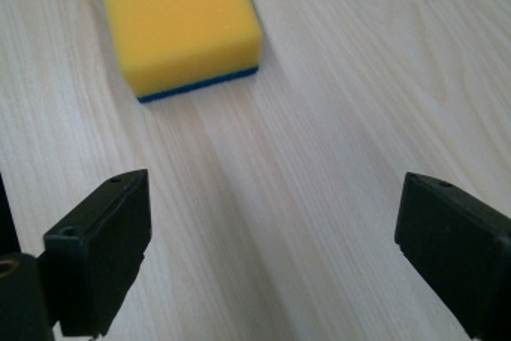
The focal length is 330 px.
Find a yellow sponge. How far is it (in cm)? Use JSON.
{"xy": [183, 24], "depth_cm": 15.5}
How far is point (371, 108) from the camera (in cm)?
18.4
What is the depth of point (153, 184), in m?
0.17
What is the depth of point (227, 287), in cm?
15.9
